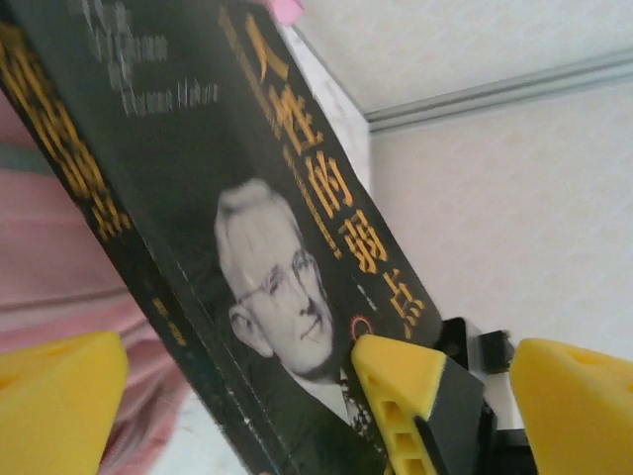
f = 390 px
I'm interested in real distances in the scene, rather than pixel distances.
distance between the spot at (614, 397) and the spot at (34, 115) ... 0.14 m
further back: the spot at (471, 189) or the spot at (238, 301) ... the spot at (471, 189)
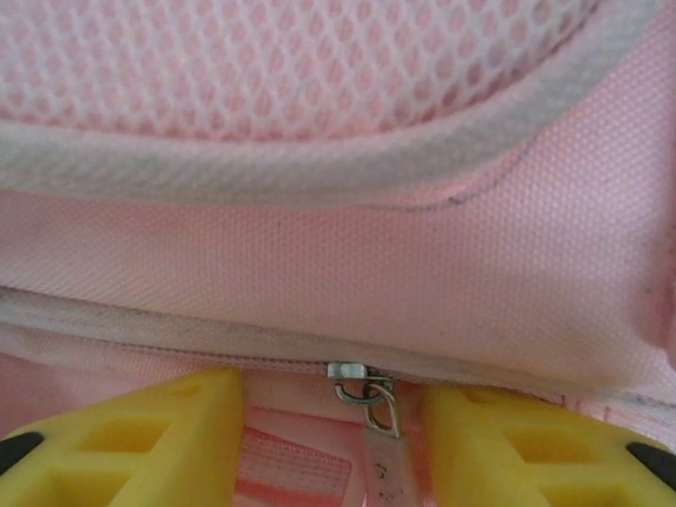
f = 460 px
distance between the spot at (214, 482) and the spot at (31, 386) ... 0.06 m
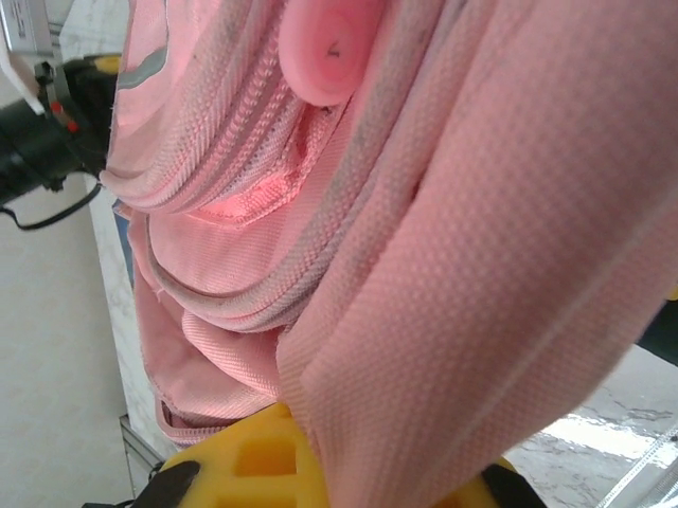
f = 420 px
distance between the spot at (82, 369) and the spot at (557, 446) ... 0.83 m
